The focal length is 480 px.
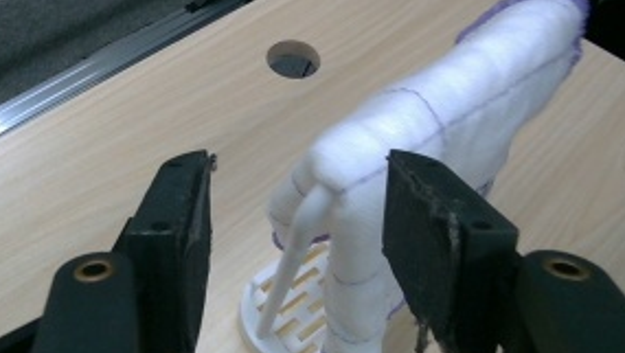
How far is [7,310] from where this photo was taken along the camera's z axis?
276mm

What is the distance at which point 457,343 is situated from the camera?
0.253 ft

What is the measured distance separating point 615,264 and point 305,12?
13.01 inches

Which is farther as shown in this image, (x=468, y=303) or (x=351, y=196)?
(x=351, y=196)

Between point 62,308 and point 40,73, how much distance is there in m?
1.309

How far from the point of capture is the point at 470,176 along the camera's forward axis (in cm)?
17.5

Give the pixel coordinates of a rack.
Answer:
(290, 312)

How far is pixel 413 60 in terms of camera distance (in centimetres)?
44.9

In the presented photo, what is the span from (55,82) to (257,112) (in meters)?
0.963

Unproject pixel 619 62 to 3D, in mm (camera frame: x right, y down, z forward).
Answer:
(293, -111, 485)

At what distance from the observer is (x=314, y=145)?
0.138 m

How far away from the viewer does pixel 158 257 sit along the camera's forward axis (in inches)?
2.71

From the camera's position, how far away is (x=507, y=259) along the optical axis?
7.3 centimetres

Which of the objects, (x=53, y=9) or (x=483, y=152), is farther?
(x=53, y=9)

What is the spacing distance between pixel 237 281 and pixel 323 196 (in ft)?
0.633

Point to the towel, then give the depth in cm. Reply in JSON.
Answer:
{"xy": [441, 110], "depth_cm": 14.5}

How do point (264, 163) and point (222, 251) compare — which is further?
point (264, 163)

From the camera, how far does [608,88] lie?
463 millimetres

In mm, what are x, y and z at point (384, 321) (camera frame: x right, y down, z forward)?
(27, 56, 192)
